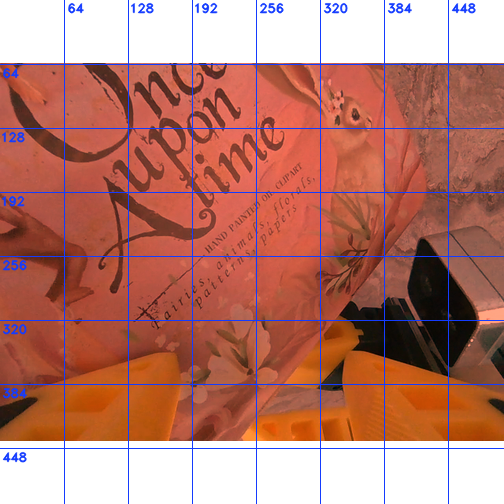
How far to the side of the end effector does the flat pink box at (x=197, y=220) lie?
0.7 inches left
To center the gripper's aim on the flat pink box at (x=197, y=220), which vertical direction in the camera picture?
up
